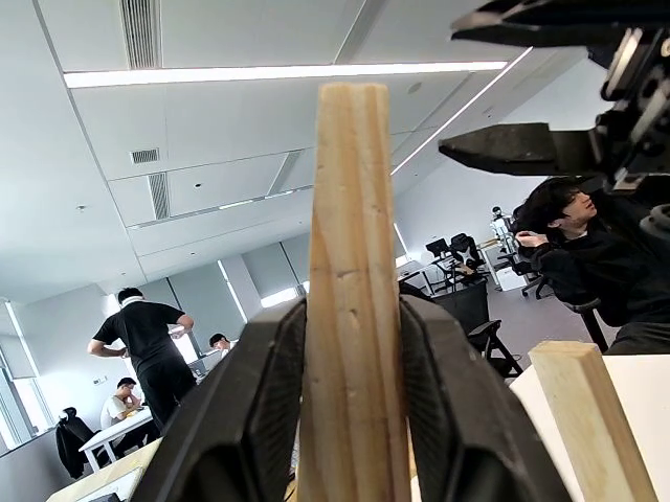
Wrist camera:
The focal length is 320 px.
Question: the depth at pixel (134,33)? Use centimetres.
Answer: 155.7 centimetres.

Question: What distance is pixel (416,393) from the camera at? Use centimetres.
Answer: 7.2 centimetres.

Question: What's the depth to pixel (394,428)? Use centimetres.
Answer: 8.0 centimetres.

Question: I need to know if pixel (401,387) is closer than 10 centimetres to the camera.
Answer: Yes.

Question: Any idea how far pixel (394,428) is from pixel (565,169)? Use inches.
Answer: 7.1 inches.

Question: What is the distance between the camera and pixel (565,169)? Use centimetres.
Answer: 18.1 centimetres.

